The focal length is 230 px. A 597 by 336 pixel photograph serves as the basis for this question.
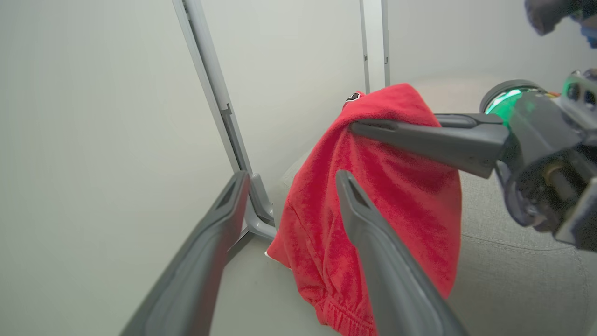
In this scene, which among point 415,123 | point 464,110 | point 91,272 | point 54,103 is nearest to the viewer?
point 415,123

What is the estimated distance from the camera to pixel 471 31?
0.998 metres

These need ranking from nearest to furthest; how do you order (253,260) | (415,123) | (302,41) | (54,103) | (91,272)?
1. (415,123)
2. (54,103)
3. (91,272)
4. (253,260)
5. (302,41)

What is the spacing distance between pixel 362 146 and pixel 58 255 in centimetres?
60.8

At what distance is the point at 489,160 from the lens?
0.116 m

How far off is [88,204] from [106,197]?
0.033 metres

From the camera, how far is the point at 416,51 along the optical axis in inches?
48.35

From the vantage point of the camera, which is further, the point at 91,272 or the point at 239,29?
the point at 239,29

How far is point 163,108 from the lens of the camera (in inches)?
21.48

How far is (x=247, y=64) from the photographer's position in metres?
0.724

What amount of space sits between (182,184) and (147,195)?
88mm

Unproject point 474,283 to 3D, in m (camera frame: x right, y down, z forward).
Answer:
(0.236, 0.165, 0.296)

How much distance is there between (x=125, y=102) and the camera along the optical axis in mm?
481

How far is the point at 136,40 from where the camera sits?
482 mm

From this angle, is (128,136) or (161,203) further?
(161,203)

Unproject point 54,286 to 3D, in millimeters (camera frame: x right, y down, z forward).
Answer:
(-480, 247, 413)

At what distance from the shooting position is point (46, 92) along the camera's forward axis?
380 millimetres

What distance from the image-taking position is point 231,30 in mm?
660

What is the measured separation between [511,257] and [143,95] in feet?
2.352

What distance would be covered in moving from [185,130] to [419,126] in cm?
59.8

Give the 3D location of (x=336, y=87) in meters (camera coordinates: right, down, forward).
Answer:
(0.200, -0.382, 1.178)

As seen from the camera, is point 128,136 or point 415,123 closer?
point 415,123

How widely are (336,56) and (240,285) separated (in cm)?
107.9
